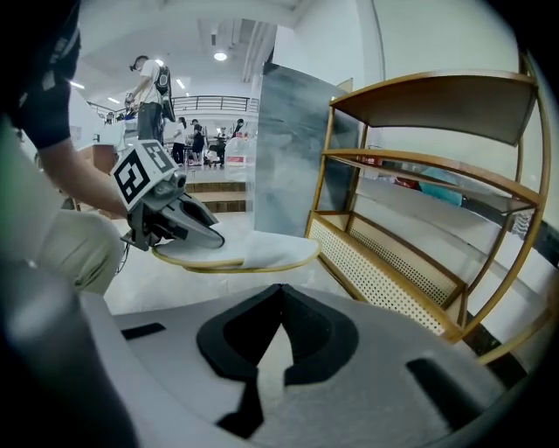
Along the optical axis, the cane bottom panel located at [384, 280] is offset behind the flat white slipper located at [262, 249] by 5.4 centimetres.
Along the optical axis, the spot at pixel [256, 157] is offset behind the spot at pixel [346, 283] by 7.2 centimetres.
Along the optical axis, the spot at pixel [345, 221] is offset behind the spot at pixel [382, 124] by 26.3 centimetres.
